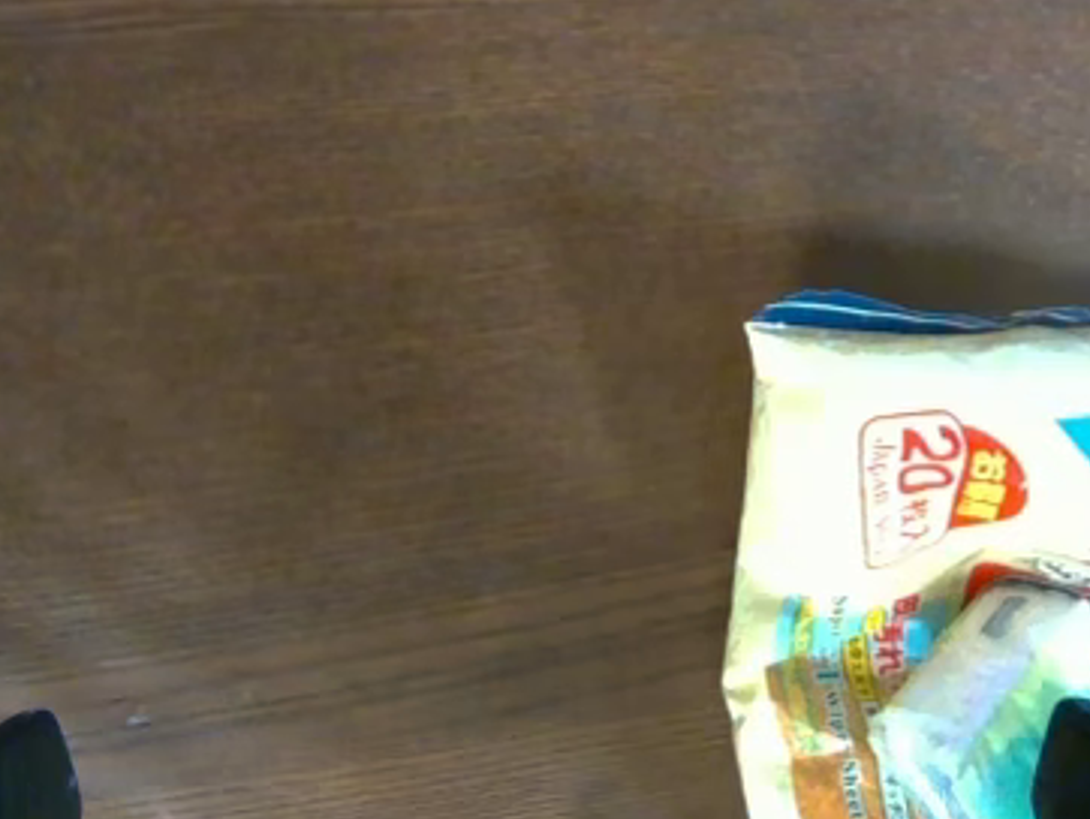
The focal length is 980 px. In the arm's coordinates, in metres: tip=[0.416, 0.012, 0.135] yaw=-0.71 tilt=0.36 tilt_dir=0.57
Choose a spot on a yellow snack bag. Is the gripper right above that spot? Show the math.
Yellow snack bag: pixel (968, 522)
Spot straight below the gripper: (496, 484)
Gap right in the picture: about 0.101 m
Gap up in the picture: about -0.002 m
Picture right, in the arm's axes = (cos(yaw), sin(yaw)) = (cos(-0.71), sin(-0.71)) = (0.758, -0.652)
Picture up, in the arm's axes = (-sin(yaw), cos(yaw)) = (0.652, 0.758)
Move = gap right * picture right + gap up * picture up = 0.101 * (0.758, -0.652) + (-0.002) * (0.652, 0.758) = (0.075, -0.067) m
New position = tip + move = (0.416, 0.012) + (0.075, -0.067) = (0.491, -0.055) m
Length of the move = sqrt(0.075^2 + (-0.067)^2) = 0.101 m
Lined up (within 0.02 m)? 0.101 >= 0.02, so no
